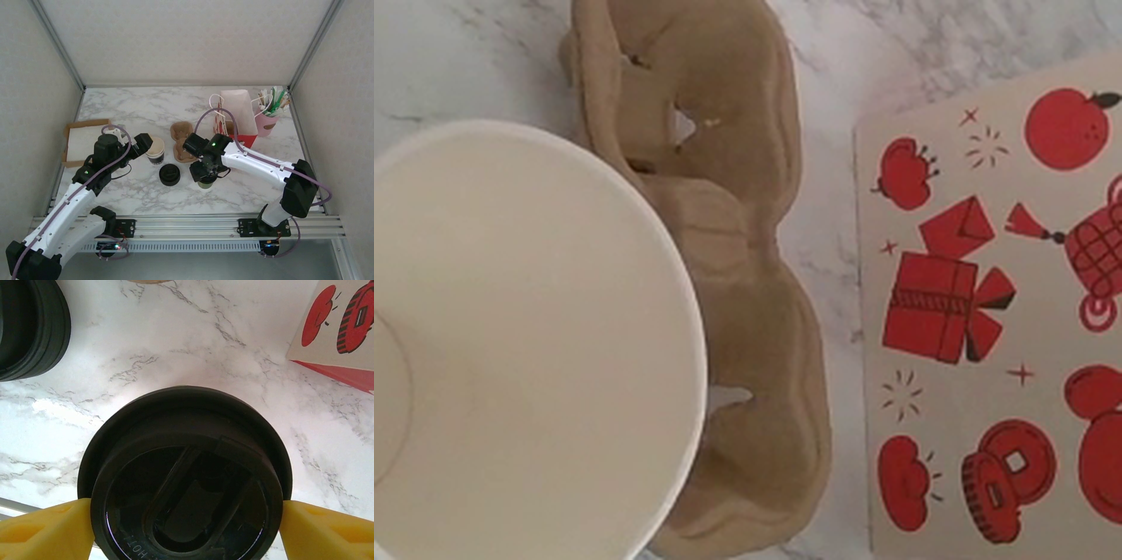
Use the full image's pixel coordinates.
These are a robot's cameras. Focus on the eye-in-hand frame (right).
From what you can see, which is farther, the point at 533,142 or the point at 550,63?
the point at 550,63

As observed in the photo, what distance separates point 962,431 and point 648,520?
0.258 m

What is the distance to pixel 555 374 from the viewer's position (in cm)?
22.4

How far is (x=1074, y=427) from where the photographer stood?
38.3 centimetres

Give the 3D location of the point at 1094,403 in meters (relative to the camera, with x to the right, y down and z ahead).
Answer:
(0.136, 0.048, 0.379)

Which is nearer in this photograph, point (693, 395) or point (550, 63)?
point (693, 395)

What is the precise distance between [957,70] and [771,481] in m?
0.335

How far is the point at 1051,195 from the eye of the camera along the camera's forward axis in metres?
0.405

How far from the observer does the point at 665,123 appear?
373mm

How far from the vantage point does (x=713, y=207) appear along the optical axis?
32.6 cm

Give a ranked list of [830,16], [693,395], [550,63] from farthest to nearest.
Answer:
[830,16] > [550,63] > [693,395]

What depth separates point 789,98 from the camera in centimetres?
37.0

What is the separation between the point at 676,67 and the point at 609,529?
0.759 ft

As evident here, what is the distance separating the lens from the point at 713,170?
37.0 cm

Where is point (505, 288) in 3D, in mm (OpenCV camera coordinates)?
(-59, 2, 225)

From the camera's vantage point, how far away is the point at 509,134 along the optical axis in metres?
0.173

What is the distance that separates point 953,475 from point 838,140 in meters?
0.171
